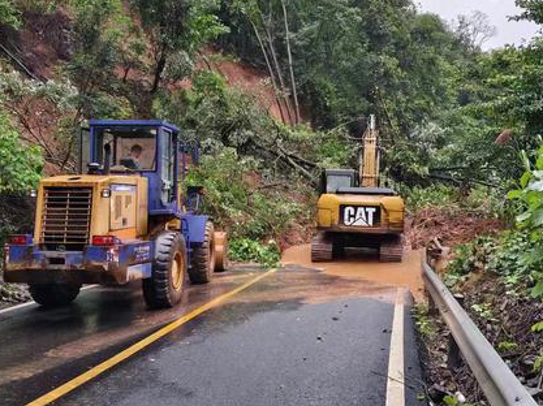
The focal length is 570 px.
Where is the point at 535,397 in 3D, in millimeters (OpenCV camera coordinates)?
(1874, 1374, 4090)

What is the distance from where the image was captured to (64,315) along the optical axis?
8.11 m

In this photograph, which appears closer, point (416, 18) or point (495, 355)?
point (495, 355)

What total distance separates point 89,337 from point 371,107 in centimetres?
2566

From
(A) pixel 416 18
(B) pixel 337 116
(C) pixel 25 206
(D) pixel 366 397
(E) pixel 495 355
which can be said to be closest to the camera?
(E) pixel 495 355

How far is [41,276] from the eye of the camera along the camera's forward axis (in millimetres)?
7714

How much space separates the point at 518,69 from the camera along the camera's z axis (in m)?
12.3

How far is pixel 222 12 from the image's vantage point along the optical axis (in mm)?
29480

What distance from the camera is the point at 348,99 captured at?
101 feet

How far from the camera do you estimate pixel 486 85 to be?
47.8 ft

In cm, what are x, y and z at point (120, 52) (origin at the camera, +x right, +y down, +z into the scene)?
(-444, -444, 1672)

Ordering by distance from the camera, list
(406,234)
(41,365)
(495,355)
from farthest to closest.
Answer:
(406,234), (41,365), (495,355)

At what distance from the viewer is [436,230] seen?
714 inches

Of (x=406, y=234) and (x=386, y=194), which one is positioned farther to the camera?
(x=406, y=234)

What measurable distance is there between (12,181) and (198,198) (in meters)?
3.56

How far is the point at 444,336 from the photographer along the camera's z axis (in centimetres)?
697

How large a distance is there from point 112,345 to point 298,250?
11.3 meters

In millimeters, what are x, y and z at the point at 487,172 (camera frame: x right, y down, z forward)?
(6612, -943, 17260)

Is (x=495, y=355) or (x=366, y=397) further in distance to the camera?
(x=366, y=397)

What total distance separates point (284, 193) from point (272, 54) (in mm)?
12403

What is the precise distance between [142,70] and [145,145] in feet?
31.5

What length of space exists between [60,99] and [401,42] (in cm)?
2404

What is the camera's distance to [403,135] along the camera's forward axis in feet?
94.9
